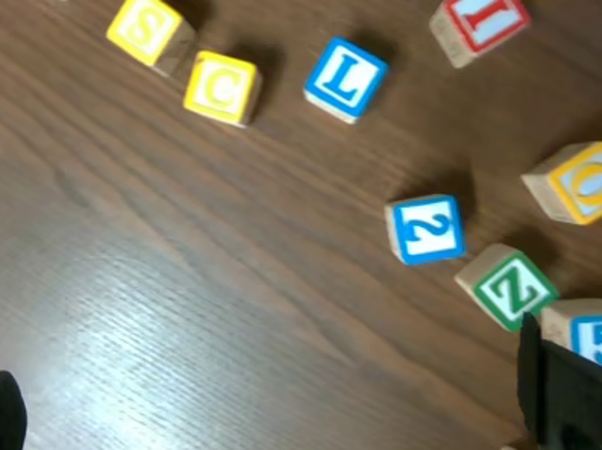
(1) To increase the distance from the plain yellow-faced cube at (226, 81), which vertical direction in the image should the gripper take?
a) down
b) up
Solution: a
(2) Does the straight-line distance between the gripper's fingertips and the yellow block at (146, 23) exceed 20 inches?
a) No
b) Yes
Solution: a
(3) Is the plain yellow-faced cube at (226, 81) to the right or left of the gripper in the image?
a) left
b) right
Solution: a
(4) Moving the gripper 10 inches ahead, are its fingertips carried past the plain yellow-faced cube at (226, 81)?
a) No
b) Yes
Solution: b
